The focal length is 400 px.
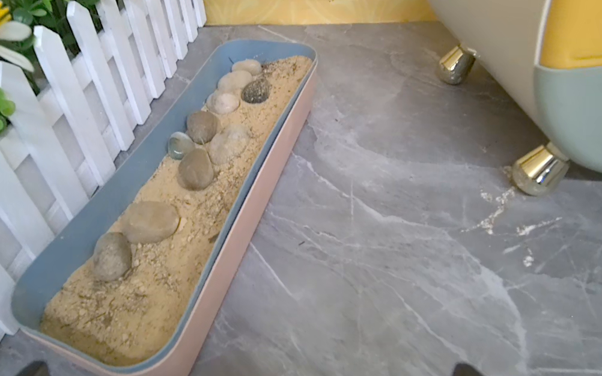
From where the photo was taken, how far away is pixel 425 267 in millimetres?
245

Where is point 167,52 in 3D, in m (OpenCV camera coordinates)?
(-0.134, -0.127, 0.379)

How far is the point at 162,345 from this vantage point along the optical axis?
173 mm

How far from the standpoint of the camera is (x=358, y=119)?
339 millimetres

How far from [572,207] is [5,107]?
0.323 metres

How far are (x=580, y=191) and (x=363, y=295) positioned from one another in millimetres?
156

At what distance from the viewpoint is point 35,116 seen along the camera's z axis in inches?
8.44

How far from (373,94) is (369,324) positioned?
0.203 meters

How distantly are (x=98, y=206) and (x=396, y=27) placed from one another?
0.354 m

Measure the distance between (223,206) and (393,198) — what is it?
116 millimetres

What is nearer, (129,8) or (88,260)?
(88,260)

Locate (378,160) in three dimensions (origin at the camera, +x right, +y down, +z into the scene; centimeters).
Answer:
(5.4, -2.0, 30.6)

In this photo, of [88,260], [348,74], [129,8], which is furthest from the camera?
[348,74]

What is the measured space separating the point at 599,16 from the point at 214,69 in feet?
0.814

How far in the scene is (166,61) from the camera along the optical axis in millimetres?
380

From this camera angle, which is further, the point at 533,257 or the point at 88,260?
the point at 533,257

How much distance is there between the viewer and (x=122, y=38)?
29.7cm

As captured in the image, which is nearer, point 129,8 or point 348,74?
point 129,8

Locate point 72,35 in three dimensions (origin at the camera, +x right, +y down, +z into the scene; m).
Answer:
(-0.161, -0.101, 0.258)

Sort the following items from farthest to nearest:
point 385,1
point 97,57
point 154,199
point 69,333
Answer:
point 385,1 → point 97,57 → point 154,199 → point 69,333

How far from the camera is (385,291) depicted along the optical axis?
9.24 inches

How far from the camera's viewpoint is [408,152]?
0.310m

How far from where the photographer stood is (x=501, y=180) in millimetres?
289
